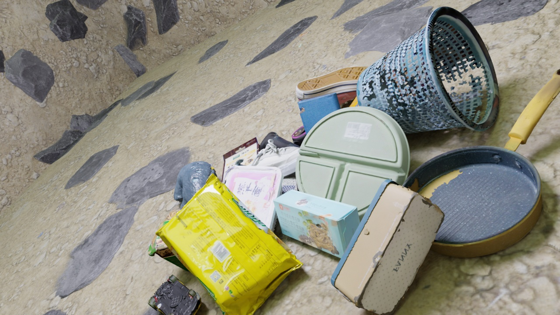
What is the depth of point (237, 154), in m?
1.018
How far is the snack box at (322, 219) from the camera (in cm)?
70.1
